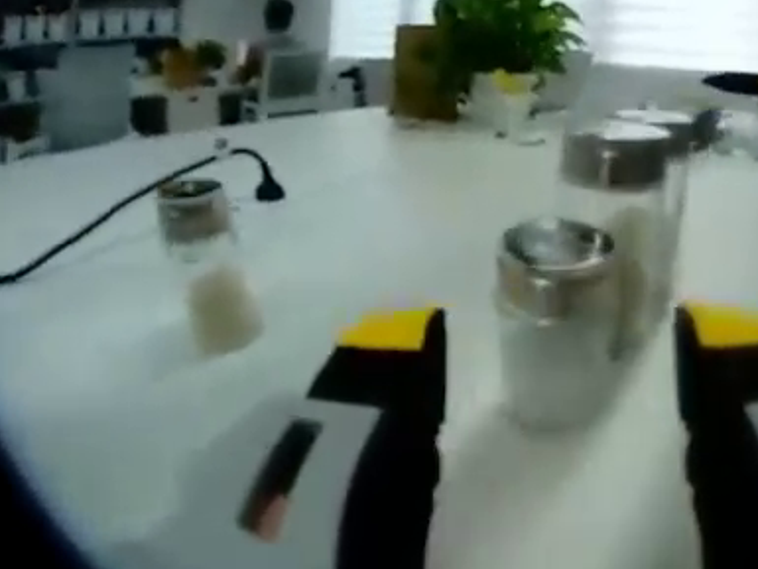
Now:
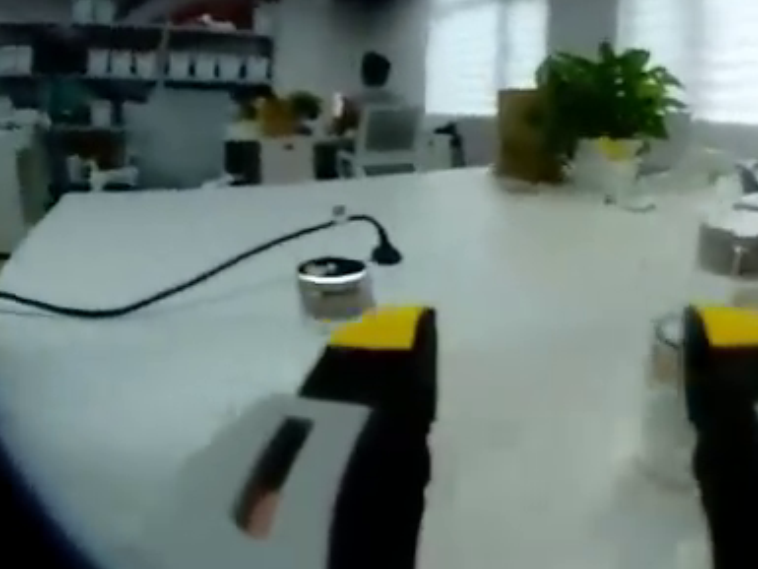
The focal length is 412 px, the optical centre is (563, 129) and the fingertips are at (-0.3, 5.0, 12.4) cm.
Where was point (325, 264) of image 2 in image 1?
[184, 185]
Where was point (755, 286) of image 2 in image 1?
[629, 204]
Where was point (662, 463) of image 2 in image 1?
[525, 404]
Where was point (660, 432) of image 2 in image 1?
[516, 366]
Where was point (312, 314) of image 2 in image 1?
[174, 240]
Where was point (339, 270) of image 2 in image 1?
[197, 190]
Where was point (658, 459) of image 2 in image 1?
[518, 398]
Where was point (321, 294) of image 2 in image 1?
[179, 215]
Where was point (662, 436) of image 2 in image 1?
[518, 370]
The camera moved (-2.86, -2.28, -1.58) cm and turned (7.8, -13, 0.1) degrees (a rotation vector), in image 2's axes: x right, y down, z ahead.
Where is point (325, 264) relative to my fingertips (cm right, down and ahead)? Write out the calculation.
In image 1: (184, 185)
Lens distortion: too large to triangulate
Estimated depth ≈ 19.8 cm
Right of the camera ≈ -13.6 cm
Down from the camera ≈ 7.7 cm
From the fingertips = (right, down, depth) − fingertips = (-13.6, 7.7, 19.8) − (-0.3, 5.0, 12.4) = (-13.3, 2.7, 7.4) cm
Between the fingers? no
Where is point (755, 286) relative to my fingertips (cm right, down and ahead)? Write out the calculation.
In image 1: (629, 204)
Lens distortion: too large to triangulate
Estimated depth ≈ 17.9 cm
Right of the camera ≈ 9.6 cm
Down from the camera ≈ 7.8 cm
From the fingertips = (right, down, depth) − fingertips = (9.6, 7.8, 17.9) − (-0.3, 5.0, 12.4) = (9.9, 2.8, 5.5) cm
Between the fingers? no
